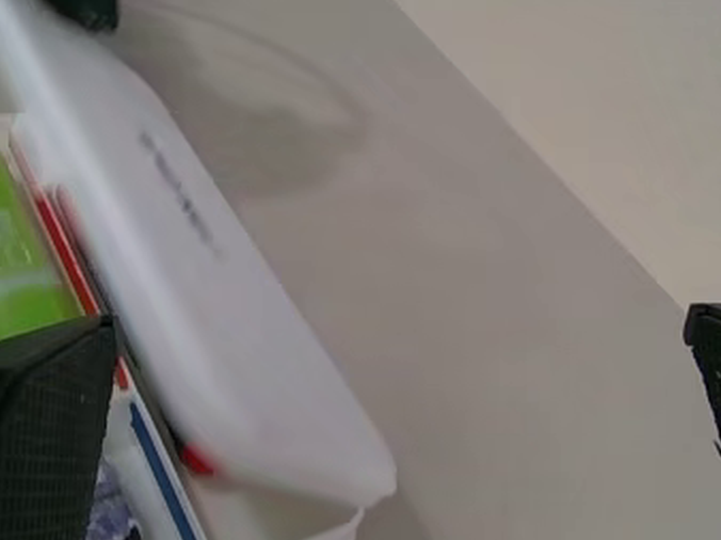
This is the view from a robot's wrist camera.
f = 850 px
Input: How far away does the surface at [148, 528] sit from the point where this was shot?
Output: ~22.1 centimeters
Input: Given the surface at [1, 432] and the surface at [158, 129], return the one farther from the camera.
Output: the surface at [158, 129]
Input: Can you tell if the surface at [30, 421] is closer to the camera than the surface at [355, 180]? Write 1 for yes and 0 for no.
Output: 1
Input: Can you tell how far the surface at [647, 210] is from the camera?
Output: ~41.9 centimeters
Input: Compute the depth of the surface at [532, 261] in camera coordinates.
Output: ~36.0 centimeters
